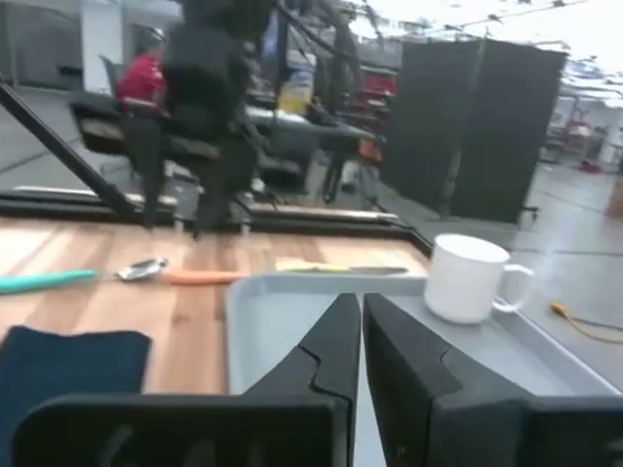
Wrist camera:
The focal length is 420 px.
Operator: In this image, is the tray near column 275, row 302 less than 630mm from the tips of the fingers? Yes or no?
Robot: Yes
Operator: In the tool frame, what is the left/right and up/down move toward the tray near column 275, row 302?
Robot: 63mm to the left; 194mm down
